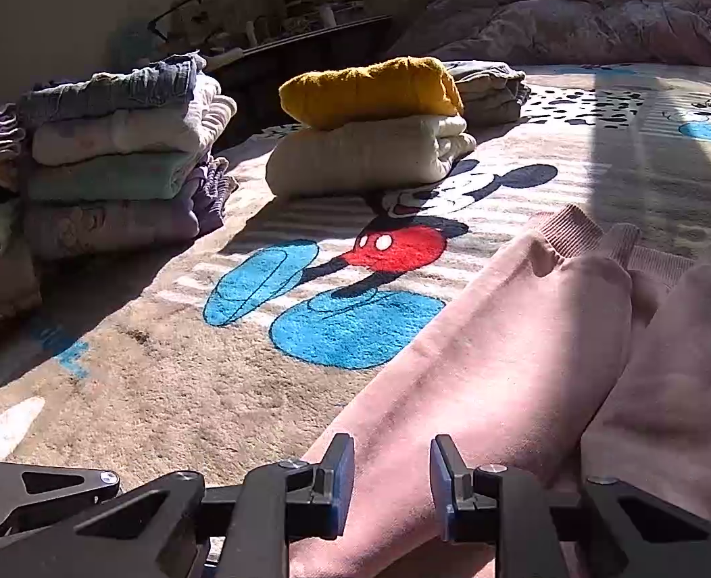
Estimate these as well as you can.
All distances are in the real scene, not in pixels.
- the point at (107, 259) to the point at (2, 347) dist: 169 millimeters
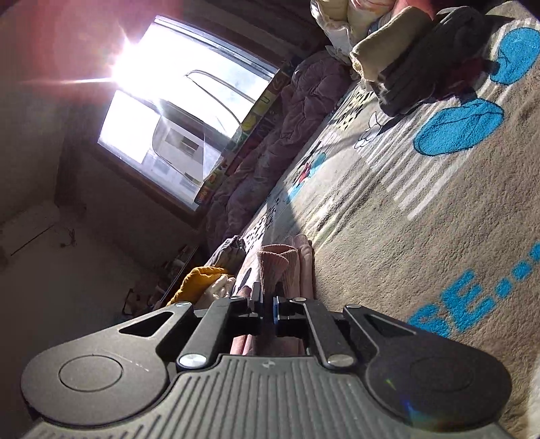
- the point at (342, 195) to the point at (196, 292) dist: 484 millimeters
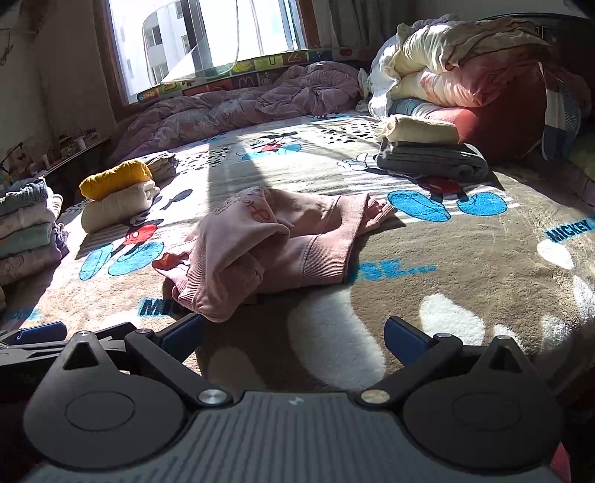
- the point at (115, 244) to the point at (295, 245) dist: 405 millimeters
